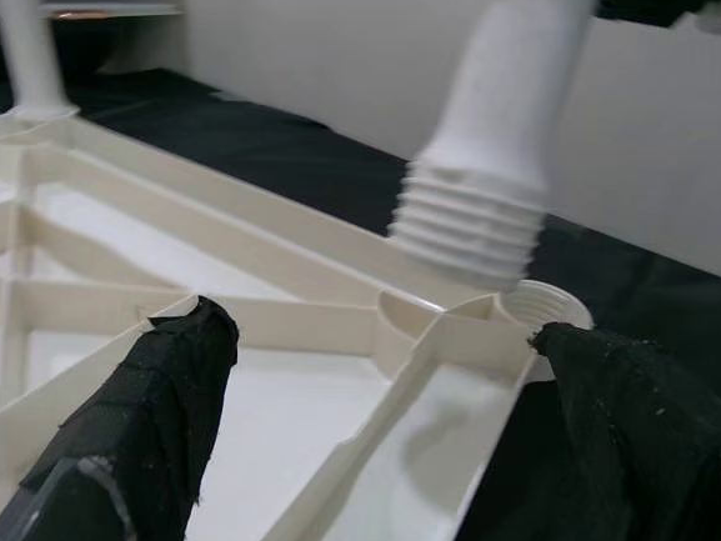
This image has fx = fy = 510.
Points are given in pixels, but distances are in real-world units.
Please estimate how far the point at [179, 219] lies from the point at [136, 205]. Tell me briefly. Just about 4.1 centimeters.
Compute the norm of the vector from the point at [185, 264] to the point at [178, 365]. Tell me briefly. Approximately 25.7 centimeters.
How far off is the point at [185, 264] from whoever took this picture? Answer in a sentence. The point at [185, 264] sits about 31.9 centimeters away.
